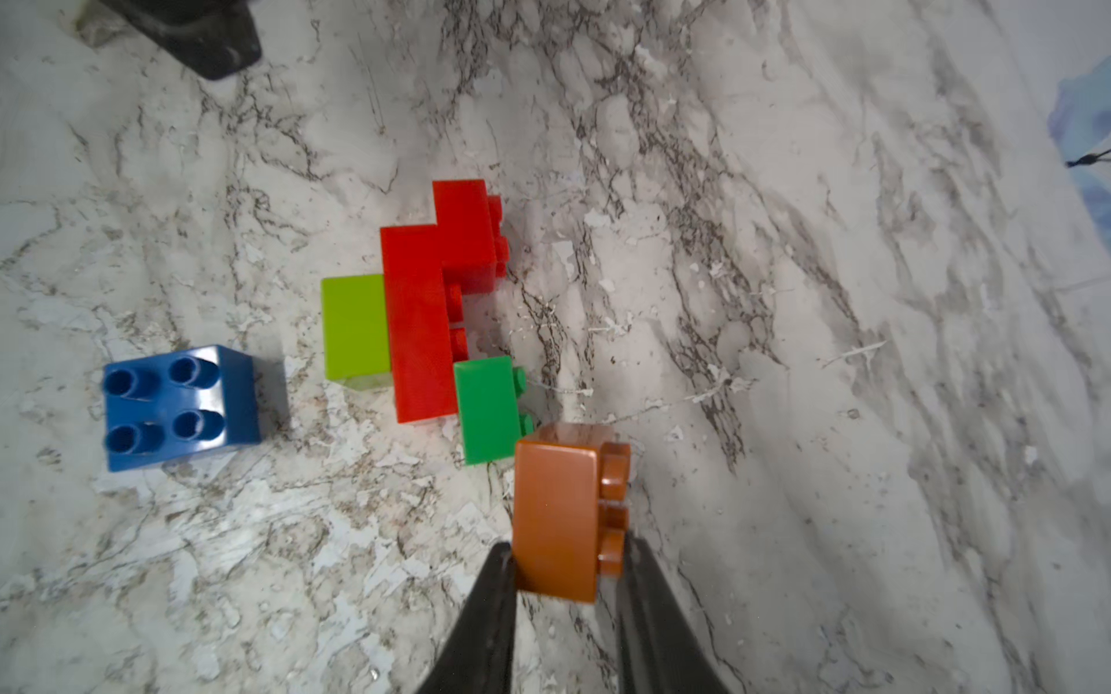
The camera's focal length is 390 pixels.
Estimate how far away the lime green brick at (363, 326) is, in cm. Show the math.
True size ≈ 1.9 cm
Edge pixels: (323, 330), (387, 325)
Size in pixels = √((387 − 323)² + (330 − 325)²) = 64 px
Depth = focal length × true size / size in pixels = 390 × 1.9 / 64 = 11.6 cm
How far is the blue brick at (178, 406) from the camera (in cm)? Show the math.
True size ≈ 3.0 cm
Edge pixels: (169, 353), (187, 456)
Size in pixels = √((187 − 169)² + (456 − 353)²) = 105 px
Depth = focal length × true size / size in pixels = 390 × 3.0 / 105 = 11.1 cm
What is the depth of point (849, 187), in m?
0.226
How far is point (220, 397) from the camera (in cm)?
12.5
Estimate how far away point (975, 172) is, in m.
0.253
